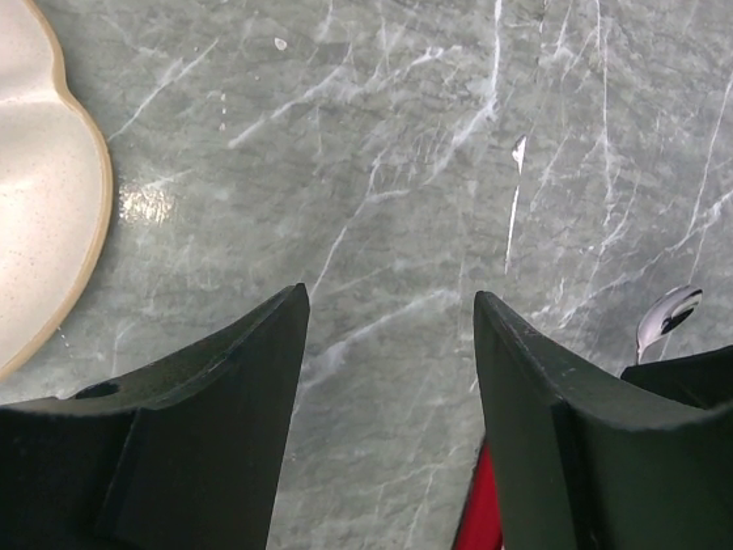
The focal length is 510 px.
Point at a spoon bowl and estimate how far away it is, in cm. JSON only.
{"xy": [666, 309], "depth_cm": 32.0}
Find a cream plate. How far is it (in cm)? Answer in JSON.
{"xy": [32, 223], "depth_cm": 22.1}
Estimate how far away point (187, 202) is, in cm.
26.4
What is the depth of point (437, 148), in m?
0.334
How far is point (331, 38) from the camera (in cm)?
30.3
